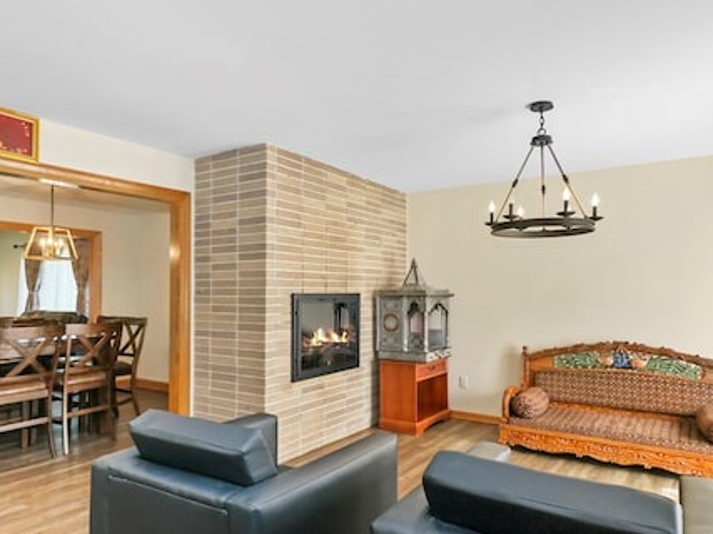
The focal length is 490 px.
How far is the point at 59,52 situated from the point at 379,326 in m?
3.42

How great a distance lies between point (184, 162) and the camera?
411cm

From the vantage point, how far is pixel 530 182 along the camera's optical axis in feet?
15.9

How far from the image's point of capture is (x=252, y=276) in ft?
12.3

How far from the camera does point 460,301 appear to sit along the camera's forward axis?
5.19m

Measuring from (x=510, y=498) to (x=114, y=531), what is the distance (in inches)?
54.3

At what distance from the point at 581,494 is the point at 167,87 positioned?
2.69 metres

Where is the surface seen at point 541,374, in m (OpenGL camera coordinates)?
(1.71, -1.00, -4.51)

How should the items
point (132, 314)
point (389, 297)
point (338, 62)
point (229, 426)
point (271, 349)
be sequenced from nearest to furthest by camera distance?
point (229, 426) < point (338, 62) < point (271, 349) < point (389, 297) < point (132, 314)

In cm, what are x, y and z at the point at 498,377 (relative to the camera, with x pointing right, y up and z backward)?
(144, -113, -495)

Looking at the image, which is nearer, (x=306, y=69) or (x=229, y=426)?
(x=229, y=426)

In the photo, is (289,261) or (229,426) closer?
(229,426)

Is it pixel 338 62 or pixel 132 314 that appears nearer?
pixel 338 62

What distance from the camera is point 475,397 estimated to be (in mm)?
5076

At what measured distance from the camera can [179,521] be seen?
1.56 meters

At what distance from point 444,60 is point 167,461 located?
2111 millimetres

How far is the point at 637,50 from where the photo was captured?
2300mm

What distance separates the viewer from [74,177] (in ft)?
11.1

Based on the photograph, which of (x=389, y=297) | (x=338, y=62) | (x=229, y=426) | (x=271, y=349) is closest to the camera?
(x=229, y=426)

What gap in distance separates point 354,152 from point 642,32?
223 cm

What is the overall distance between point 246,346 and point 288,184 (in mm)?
1301

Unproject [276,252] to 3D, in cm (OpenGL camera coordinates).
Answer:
(-61, 10, -378)

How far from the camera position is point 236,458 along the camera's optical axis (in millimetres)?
1541
